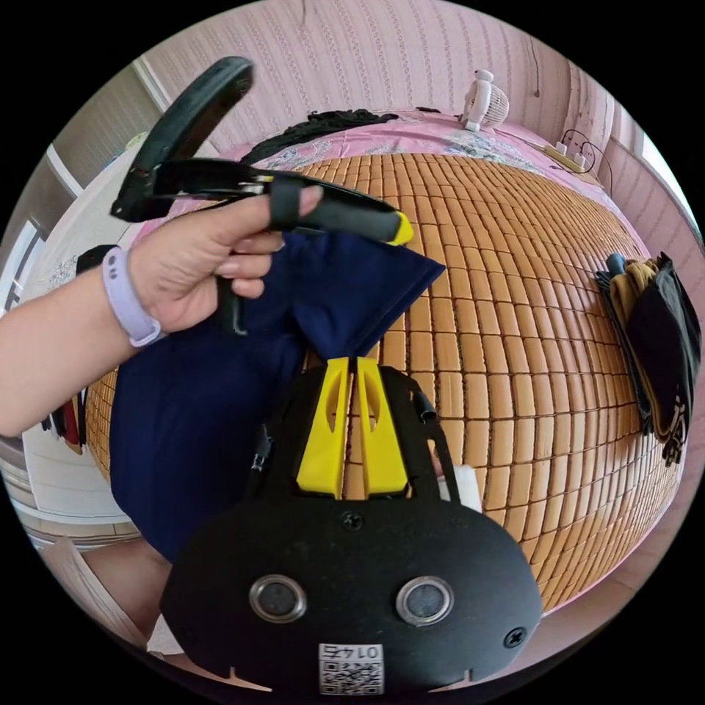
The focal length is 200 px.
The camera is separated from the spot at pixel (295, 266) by 25 centimeters.
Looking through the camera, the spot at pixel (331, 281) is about 23 centimeters away.
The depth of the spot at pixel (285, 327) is 22 centimeters.
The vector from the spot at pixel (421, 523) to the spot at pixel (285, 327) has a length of 22 centimeters.
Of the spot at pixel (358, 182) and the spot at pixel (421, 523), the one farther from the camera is the spot at pixel (358, 182).
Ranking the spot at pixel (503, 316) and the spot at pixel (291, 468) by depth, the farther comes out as the spot at pixel (503, 316).
